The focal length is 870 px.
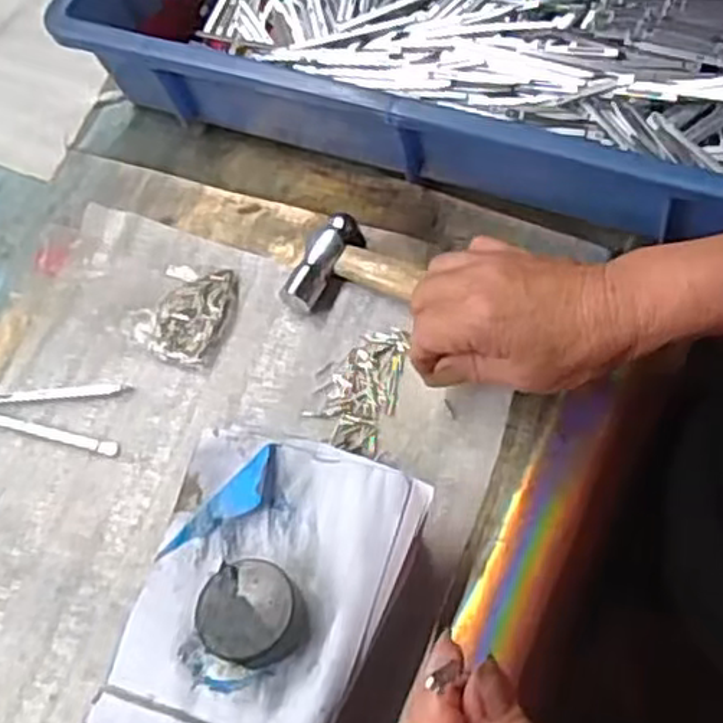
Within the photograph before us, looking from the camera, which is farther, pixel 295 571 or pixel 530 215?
pixel 530 215

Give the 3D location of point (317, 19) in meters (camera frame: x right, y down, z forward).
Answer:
(-0.027, -0.221, 0.558)

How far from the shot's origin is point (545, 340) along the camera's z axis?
0.372 metres

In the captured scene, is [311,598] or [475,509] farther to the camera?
[475,509]

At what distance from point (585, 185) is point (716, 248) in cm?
9.2

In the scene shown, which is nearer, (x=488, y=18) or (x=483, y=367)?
(x=483, y=367)

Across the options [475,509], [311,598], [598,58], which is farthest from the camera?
[598,58]

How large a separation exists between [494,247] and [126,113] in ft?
0.903

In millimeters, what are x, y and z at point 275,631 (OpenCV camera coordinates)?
(-31, 103, 352)

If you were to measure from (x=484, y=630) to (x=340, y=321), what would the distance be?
0.177 m

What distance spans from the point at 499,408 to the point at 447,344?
61mm

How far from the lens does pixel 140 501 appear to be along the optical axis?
0.446 meters

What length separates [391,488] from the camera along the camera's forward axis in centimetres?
38.9

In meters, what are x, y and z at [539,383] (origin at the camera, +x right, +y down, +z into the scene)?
(0.081, 0.010, 0.386)

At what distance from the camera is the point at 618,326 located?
1.204ft

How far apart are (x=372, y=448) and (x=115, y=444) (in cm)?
12.7

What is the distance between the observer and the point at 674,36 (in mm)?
465

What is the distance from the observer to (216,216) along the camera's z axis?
521 mm

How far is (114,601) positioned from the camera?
0.427 meters

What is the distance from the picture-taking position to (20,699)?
41.8cm

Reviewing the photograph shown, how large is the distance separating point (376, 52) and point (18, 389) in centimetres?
27.4

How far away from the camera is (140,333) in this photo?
1.581 feet

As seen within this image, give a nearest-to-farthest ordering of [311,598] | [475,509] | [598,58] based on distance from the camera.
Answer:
[311,598] < [475,509] < [598,58]
